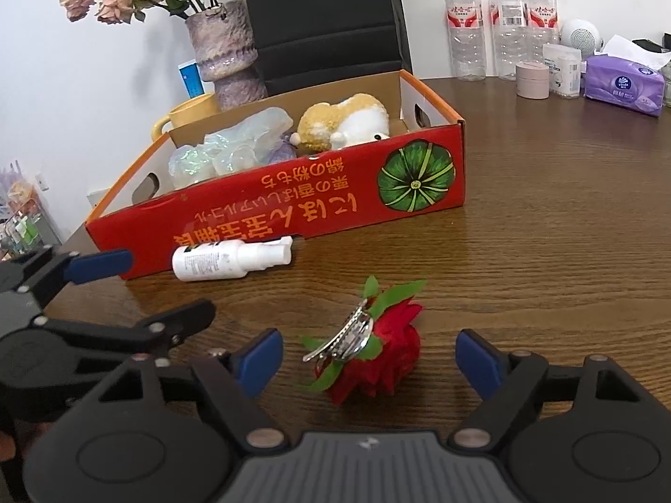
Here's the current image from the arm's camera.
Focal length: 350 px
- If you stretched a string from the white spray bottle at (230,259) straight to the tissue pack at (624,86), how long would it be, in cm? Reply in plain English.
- Measured in 3D, the distance from the white spray bottle at (230,259) to the tissue pack at (624,86) is 57.9 cm.
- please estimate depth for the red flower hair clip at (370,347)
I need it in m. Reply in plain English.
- The red flower hair clip at (370,347) appears at a camera distance of 0.147 m.
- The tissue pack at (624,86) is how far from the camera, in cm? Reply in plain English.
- From the lens, the tissue pack at (624,86) is about 39.8 cm away.
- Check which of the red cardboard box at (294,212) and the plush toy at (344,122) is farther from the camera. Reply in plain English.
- Of the two, the red cardboard box at (294,212) and the plush toy at (344,122), the farther is the plush toy.
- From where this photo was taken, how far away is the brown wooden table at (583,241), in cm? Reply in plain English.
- In this image, the depth of the brown wooden table at (583,241) is roughly 22.6 cm.
